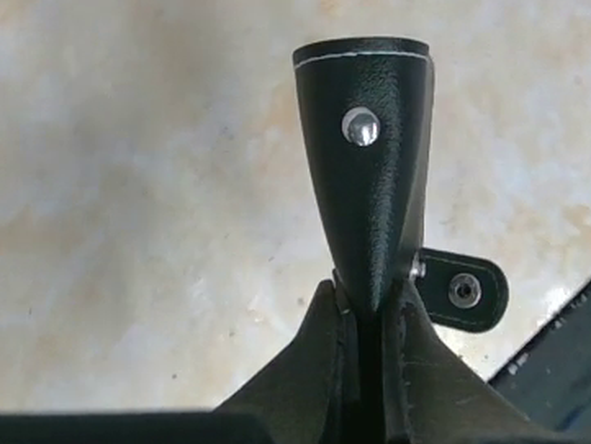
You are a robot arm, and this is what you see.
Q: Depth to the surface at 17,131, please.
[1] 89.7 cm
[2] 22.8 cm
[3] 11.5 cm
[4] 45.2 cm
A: [2] 22.8 cm
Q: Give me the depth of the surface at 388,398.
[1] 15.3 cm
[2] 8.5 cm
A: [2] 8.5 cm
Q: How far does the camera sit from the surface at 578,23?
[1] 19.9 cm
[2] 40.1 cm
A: [2] 40.1 cm
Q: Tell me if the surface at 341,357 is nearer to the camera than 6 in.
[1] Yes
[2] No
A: [1] Yes
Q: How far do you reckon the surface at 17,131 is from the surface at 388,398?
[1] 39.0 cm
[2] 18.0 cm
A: [2] 18.0 cm
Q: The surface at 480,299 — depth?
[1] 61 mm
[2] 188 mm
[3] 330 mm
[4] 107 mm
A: [2] 188 mm
